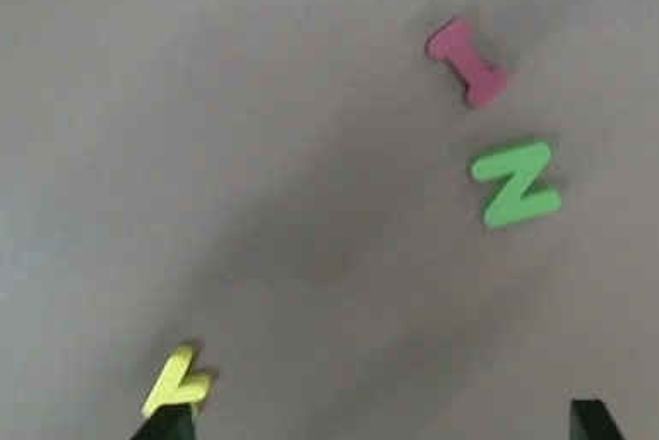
Q: lateral offset of the green letters @ (517, 187) from the end effector's fingertips. Answer in centimeters.
4.7 right
Looking at this photo, what's the depth of the green letters @ (517, 187), in centimeters? Number only.
26.2
